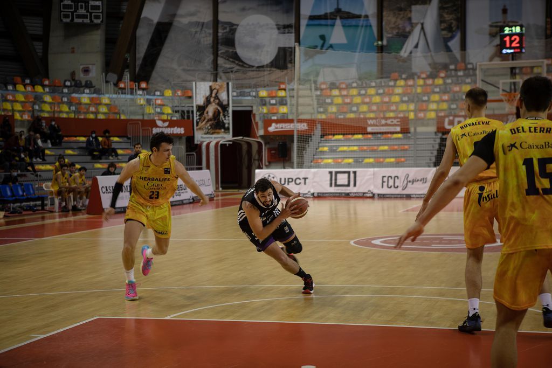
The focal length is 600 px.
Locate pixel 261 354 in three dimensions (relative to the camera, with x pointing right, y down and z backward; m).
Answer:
(-0.11, 1.28, -4.45)

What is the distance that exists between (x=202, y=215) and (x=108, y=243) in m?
5.68

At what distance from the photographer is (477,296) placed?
500 centimetres

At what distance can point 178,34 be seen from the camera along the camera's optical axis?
3634 centimetres

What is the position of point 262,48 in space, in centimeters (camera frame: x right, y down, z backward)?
(-81, -831, -3656)

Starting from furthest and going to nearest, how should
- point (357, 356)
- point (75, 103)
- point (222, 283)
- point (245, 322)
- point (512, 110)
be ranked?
point (75, 103), point (512, 110), point (222, 283), point (245, 322), point (357, 356)

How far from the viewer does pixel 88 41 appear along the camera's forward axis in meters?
33.3

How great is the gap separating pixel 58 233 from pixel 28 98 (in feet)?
51.2

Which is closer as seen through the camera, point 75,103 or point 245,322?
point 245,322

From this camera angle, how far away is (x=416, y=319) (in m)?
5.39

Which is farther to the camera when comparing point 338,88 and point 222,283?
point 338,88

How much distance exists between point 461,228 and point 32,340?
9.92 metres

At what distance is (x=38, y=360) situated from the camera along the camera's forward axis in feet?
14.7

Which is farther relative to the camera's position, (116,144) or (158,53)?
(158,53)

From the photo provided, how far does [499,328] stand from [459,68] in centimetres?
2404

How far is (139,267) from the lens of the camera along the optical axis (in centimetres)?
883

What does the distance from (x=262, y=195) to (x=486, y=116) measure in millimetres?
17516

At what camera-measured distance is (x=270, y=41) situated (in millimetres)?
36469

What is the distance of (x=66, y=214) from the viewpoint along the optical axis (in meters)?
17.9

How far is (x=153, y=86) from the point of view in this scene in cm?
3609

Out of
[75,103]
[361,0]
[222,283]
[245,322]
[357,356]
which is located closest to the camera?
[357,356]

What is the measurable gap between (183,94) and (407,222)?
21.4m

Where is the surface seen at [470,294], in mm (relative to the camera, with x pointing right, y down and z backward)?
(1640, 937, -5027)
